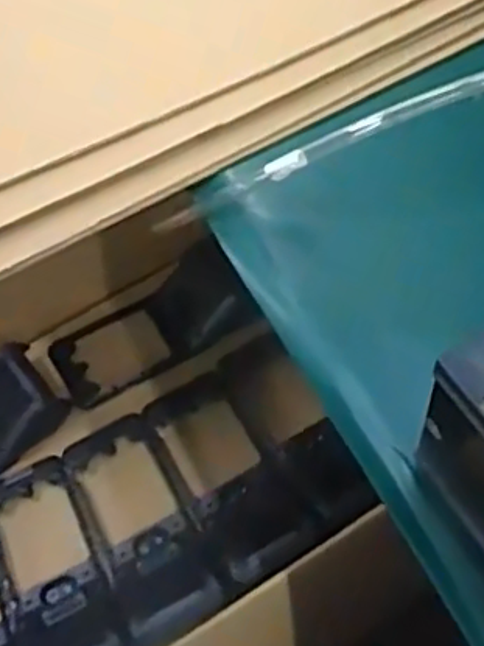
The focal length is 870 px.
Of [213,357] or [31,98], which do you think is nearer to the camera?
[31,98]

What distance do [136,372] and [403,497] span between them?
40.9 centimetres

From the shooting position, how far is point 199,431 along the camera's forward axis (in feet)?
2.352

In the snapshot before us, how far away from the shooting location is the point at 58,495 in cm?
71.5

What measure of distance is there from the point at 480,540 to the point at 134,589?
35.2cm

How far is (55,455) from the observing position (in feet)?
2.389

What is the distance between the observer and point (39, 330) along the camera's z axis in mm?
783

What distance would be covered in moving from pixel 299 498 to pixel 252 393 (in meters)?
0.105

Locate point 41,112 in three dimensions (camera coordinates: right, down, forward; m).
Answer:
(-0.154, -0.162, 0.662)

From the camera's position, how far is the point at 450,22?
0.481 m

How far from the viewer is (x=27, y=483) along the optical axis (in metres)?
0.722

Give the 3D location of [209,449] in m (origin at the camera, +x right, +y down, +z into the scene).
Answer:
(-0.026, 0.099, 0.710)

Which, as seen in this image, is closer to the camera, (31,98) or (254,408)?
(31,98)

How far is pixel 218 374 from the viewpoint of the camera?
2.436ft

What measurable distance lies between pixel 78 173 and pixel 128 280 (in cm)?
34.2

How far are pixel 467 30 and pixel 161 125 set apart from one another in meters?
0.182

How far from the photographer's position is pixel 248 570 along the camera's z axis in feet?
2.044

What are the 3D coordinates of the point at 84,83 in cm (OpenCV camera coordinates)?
(-12.4, -18.9, 67.6)

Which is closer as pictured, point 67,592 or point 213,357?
point 67,592

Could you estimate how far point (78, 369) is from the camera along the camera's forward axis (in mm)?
759

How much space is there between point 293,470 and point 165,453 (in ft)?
0.341
